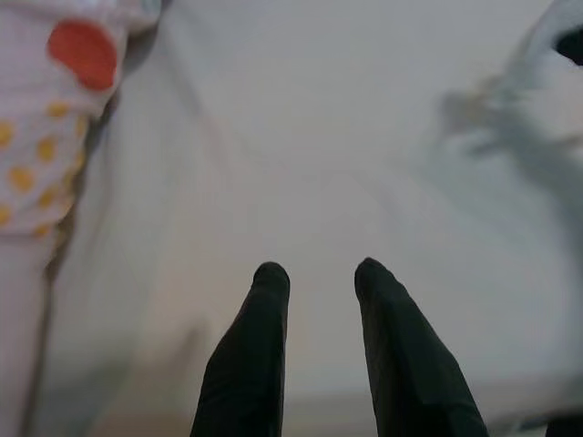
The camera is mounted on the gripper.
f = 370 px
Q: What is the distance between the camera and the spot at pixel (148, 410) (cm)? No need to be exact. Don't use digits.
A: Twenty centimetres
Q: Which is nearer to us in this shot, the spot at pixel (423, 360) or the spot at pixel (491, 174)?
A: The spot at pixel (423, 360)
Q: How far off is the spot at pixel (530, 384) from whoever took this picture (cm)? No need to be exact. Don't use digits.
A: Twenty-two centimetres
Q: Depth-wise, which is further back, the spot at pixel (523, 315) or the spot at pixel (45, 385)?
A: The spot at pixel (523, 315)
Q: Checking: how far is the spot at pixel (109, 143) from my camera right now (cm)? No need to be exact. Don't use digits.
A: Twenty-nine centimetres
